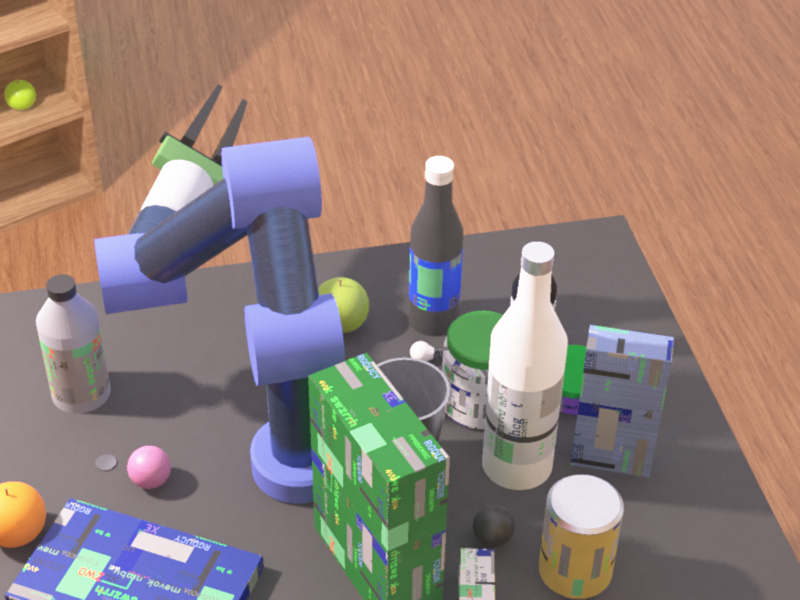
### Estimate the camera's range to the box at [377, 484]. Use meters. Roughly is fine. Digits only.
1.3

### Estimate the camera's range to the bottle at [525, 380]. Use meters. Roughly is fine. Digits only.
1.5

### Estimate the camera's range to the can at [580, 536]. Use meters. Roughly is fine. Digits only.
1.4

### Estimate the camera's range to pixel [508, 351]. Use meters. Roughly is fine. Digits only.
1.5

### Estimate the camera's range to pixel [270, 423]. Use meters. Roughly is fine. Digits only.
1.5

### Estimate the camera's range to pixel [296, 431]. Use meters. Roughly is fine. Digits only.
1.5

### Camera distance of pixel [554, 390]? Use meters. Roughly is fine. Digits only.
1.5

